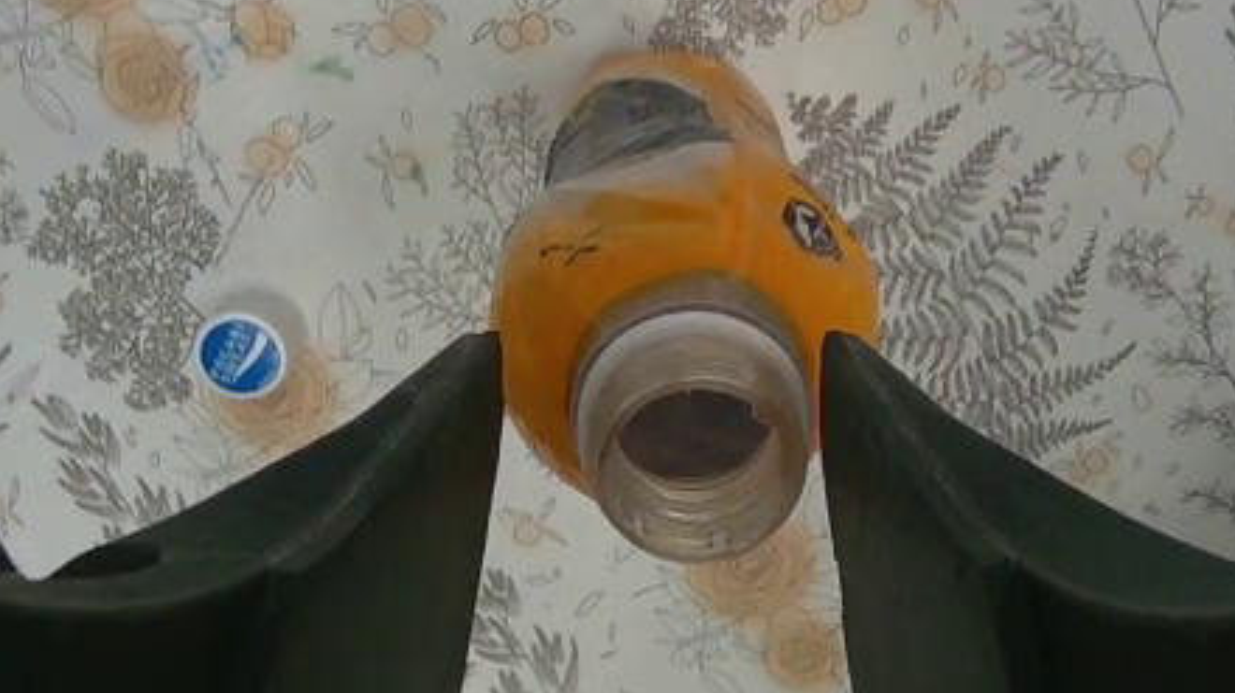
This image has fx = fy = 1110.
Before the grasp: does the blue cap at (239, 352) fit within a 6 centimeters grip aperture?
A: No
B: Yes
B
Kindly provide the distance between the blue cap at (239, 352) and the orange bottle at (691, 427).
A: 38 centimeters
B: 58 centimeters
C: 24 centimeters
C
